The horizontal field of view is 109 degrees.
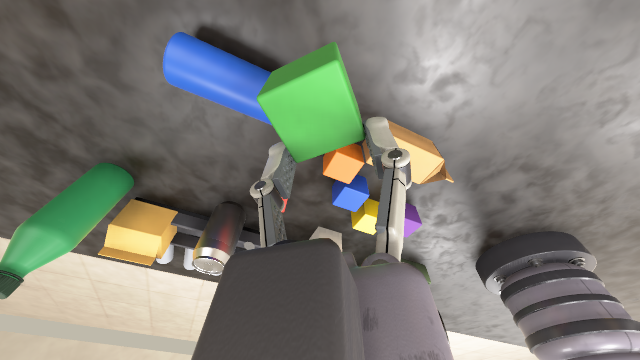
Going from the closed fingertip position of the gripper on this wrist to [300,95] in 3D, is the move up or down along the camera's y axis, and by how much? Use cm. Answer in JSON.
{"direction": "up", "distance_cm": 2.6}

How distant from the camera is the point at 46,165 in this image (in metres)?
0.388

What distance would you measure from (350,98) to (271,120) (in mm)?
42

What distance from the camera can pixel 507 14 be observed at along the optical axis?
0.239 m

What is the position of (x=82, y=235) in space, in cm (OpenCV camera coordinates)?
(-32.9, 7.7, 31.8)

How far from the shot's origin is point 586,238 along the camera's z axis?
1.581 feet

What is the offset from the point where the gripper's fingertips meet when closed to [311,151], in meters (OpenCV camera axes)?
(-0.009, -0.002, 0.003)

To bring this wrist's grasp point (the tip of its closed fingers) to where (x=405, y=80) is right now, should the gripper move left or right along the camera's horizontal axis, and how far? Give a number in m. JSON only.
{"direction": "right", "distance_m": 0.101}

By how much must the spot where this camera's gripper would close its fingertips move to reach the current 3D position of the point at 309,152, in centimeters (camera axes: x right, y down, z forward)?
(-1.1, -0.2, 0.3)

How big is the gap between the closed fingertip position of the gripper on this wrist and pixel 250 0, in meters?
0.216

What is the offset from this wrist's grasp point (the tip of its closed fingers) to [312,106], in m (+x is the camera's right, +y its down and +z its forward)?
(-0.008, -0.022, -0.015)

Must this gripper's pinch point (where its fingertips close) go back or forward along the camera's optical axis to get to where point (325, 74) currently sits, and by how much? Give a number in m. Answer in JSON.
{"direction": "back", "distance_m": 0.025}

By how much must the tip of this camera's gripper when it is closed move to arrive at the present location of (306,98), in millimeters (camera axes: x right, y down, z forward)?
(-11, -25, -17)

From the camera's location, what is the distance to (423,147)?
0.300 meters

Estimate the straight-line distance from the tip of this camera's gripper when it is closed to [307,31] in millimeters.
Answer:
196

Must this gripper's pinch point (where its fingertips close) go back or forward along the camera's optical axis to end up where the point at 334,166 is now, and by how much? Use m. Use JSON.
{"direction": "forward", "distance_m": 0.191}

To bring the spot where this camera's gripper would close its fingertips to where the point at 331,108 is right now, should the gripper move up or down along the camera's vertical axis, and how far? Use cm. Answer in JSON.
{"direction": "up", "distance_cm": 2.1}

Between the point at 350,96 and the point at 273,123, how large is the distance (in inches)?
1.64

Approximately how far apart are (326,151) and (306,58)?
0.053 meters

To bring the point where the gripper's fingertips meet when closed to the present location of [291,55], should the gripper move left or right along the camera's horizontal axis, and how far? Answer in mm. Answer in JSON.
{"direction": "left", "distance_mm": 38}
